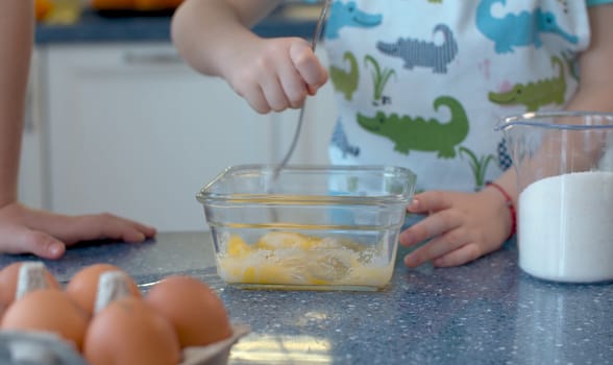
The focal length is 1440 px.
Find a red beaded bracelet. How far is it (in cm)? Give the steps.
Location: (508, 205)
Edges: (495, 183), (514, 234)
Size in the image = sqrt((514 - 495)^2 + (234 - 183)^2) = 54 px
Physical size ≈ 4.4 cm
Depth = focal length * physical size / size in the image = 1440 * 4.4 / 54 = 117.3 cm
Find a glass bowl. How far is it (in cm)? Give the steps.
Location: (308, 225)
Edges: (210, 227), (401, 223)
Size in the image = sqrt((401 - 210)^2 + (227 - 223)^2) = 191 px
Physical size ≈ 13.4 cm
Depth = focal length * physical size / size in the image = 1440 * 13.4 / 191 = 101.0 cm
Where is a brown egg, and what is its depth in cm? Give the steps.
Location: (191, 310)
Edges: (157, 283), (225, 338)
Size in the image = sqrt((225 - 157)^2 + (338 - 283)^2) = 87 px
Physical size ≈ 4.9 cm
Depth = focal length * physical size / size in the image = 1440 * 4.9 / 87 = 81.1 cm
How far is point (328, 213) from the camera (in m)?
1.007
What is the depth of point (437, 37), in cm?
130.7
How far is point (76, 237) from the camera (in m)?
1.162
